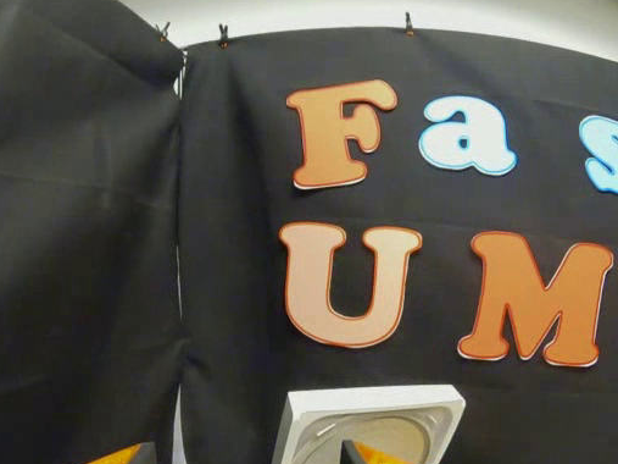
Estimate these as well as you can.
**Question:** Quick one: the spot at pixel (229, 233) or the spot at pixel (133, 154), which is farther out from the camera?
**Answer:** the spot at pixel (229, 233)

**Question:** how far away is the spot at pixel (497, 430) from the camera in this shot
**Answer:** 0.697 m

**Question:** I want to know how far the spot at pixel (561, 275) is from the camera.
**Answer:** 0.725 m

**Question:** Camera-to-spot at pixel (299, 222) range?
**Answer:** 0.937 m

